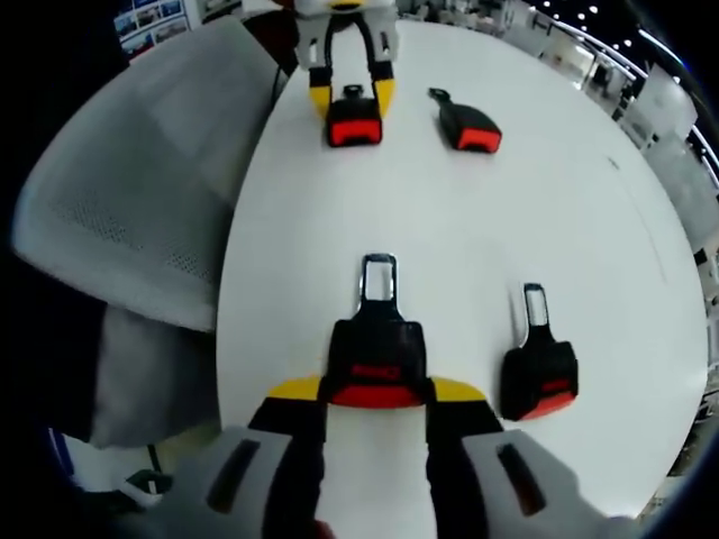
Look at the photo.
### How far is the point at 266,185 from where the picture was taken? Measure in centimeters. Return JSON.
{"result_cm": 18}

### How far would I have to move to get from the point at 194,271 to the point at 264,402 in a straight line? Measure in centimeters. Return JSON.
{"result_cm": 13}

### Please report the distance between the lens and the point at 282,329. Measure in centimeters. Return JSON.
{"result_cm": 14}

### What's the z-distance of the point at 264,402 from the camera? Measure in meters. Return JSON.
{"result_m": 0.08}

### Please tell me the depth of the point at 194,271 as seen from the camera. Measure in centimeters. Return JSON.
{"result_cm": 15}

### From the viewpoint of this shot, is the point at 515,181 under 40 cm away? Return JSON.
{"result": true}

